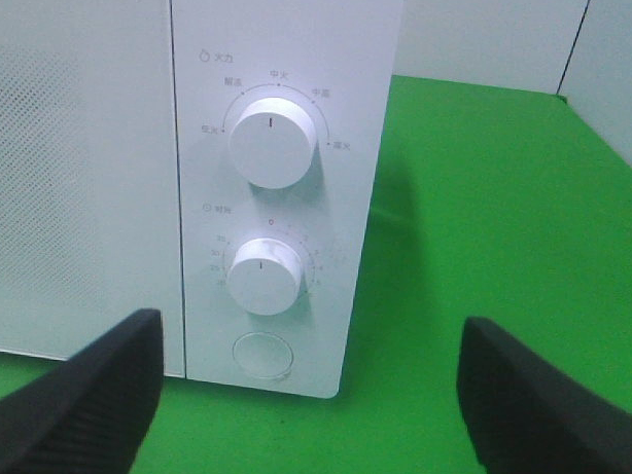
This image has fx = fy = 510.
Between pixel column 589, row 17 and pixel column 210, row 129, how far is it? (Unit: mm) No need to be exact.
829

Need the closer of pixel column 401, row 323 and pixel column 486, row 272 to the camera.
pixel column 401, row 323

Based on this photo, what's the distance between pixel column 140, row 349 and pixel column 401, row 323? (Unit: mm) No need to be exact.
311

Measure the straight-line distance from pixel column 486, row 272 to pixel column 583, row 213. (Unit: mm) No need to be exact.
191

Of pixel column 583, row 213 and pixel column 589, row 17, which has the smaller depth?
pixel column 583, row 213

Need depth of pixel column 210, row 129 from the camera. (Unit: mm) No need to be exact.
232

